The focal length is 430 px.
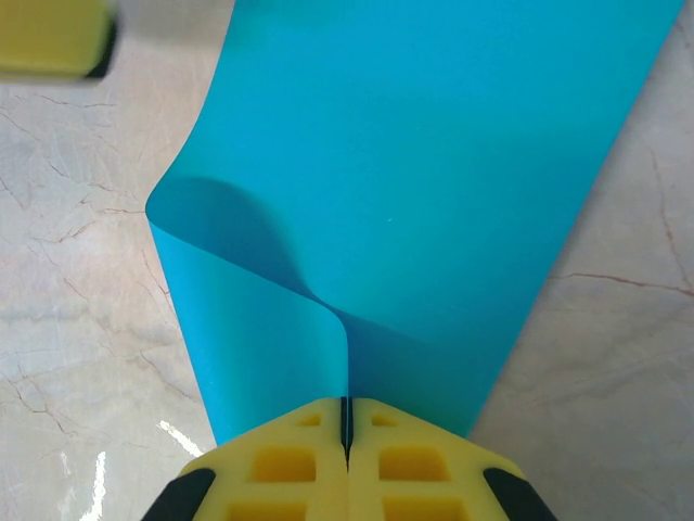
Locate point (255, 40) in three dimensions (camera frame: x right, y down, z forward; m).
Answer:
(-0.022, -0.055, 0.105)

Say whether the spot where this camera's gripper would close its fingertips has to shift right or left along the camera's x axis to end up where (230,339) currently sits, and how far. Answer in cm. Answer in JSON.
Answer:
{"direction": "left", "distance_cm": 3.1}

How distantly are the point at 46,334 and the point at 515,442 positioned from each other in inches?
6.32

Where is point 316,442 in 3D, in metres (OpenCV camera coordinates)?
(-0.004, 0.030, 0.070)

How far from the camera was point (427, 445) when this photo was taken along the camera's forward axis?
6.9 cm

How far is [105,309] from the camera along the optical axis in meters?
0.138

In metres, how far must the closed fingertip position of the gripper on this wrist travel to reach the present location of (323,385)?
0.010

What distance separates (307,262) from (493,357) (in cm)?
4.5

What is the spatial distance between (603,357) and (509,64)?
0.179ft

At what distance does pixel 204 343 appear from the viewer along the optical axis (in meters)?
0.116

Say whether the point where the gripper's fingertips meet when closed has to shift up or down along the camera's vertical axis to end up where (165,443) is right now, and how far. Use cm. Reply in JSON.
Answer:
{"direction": "down", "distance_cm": 1.9}

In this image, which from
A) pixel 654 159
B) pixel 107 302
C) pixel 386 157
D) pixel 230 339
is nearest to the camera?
pixel 654 159

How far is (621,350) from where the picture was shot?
0.234 ft

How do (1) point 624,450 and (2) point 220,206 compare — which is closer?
(1) point 624,450

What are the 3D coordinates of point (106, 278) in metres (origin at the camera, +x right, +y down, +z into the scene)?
(-0.076, 0.005, 0.137)

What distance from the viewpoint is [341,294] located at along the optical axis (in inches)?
3.77

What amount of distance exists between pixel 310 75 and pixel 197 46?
4.0 centimetres

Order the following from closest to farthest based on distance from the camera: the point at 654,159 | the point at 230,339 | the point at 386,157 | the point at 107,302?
1. the point at 654,159
2. the point at 386,157
3. the point at 230,339
4. the point at 107,302

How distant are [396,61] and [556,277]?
53mm

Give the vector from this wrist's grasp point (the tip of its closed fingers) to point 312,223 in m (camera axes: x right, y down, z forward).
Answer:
(-0.008, -0.044, 0.006)

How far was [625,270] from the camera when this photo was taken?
0.232 feet

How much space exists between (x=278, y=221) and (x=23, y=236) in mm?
120

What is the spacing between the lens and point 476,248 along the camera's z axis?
8.1 cm

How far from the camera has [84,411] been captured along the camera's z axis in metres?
0.145

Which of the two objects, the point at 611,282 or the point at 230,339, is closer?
the point at 611,282

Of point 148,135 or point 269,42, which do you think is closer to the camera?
point 269,42

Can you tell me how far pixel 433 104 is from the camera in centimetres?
8.4
